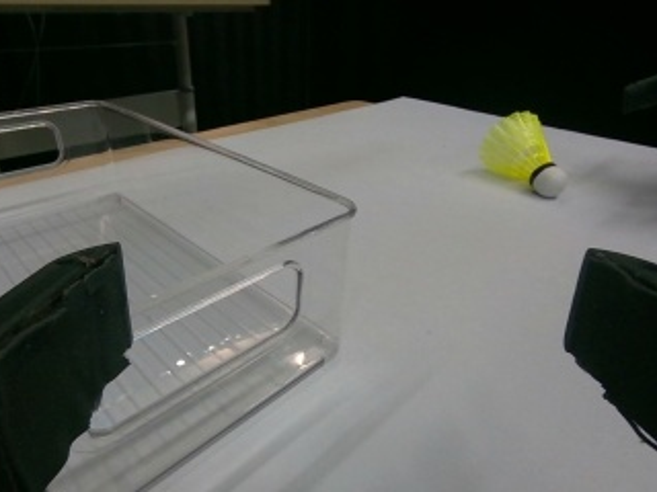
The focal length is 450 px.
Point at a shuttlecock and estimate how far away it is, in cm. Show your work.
Pixel: (516, 152)
Endpoints: (501, 121), (537, 193)
Apparent span = sqrt((537 - 501)^2 + (193 - 121)^2) = 80 px
Real span ≈ 7.7 cm
Distance from the camera = focal length * real span / apparent span = 450 * 7.7 / 80 = 43.3 cm
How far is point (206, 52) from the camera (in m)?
2.03
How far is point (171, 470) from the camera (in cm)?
16.3
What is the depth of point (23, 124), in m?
0.30
